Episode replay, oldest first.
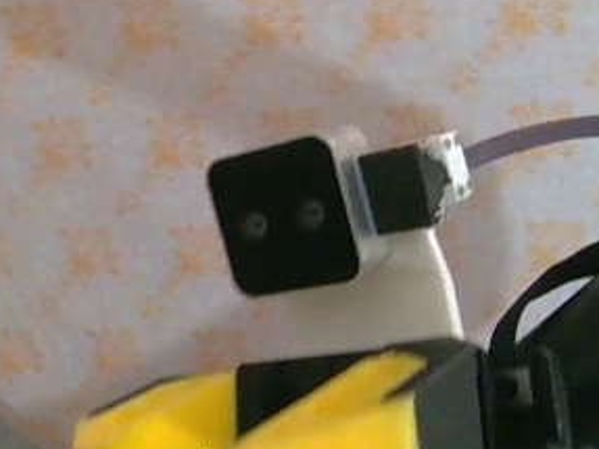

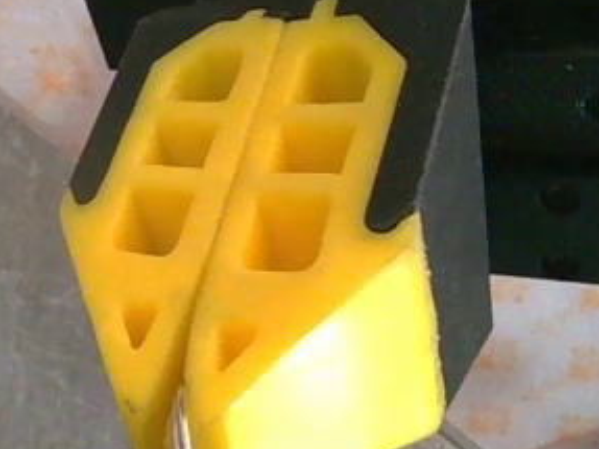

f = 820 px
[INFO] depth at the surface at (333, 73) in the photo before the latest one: 63.4 centimetres
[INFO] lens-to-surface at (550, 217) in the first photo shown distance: 66.4 centimetres
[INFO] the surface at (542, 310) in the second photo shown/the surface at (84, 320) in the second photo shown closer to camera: the surface at (84, 320) in the second photo shown
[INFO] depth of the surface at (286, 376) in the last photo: 9.1 centimetres
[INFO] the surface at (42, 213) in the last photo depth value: 60.8 centimetres
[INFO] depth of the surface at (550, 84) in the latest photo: 13.8 centimetres
